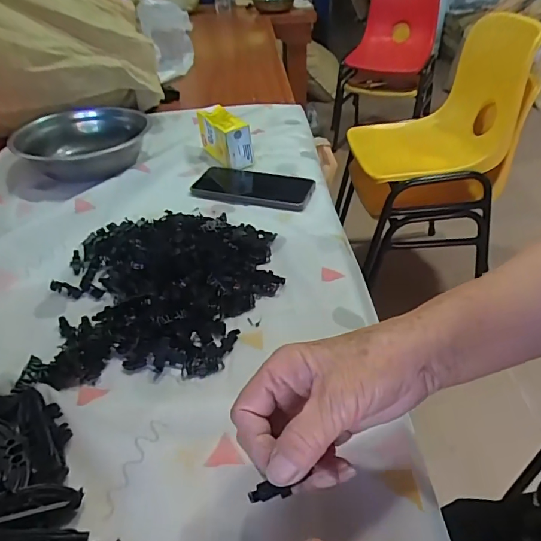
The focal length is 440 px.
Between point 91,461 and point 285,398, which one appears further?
point 91,461

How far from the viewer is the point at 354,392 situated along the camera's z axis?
229 mm

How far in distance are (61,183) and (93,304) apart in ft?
0.962

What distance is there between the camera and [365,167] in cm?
122.5

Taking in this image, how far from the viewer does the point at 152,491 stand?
0.287 metres

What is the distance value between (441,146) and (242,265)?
3.165ft

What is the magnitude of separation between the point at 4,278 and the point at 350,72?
1707 mm

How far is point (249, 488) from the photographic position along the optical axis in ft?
0.962

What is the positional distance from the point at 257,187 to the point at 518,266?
42.0cm

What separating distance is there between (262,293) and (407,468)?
213 millimetres

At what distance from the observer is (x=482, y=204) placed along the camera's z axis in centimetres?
106.2

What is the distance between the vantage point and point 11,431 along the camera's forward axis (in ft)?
1.052

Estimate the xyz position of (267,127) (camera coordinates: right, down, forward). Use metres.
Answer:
(-0.005, -0.255, 0.781)

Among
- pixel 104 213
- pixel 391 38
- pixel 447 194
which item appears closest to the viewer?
pixel 104 213

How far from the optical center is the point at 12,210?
1.972ft

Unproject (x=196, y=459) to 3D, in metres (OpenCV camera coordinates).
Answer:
(-0.052, 0.133, 0.308)

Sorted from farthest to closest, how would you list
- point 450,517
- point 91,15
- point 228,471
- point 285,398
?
point 91,15
point 450,517
point 228,471
point 285,398

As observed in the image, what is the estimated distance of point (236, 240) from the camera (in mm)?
485

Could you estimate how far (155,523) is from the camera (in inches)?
10.76

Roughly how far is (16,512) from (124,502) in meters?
0.062

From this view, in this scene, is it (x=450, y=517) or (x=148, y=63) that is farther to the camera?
(x=148, y=63)

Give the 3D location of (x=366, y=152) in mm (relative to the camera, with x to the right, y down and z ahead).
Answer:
(265, -324, 1206)

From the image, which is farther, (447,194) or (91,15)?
(447,194)
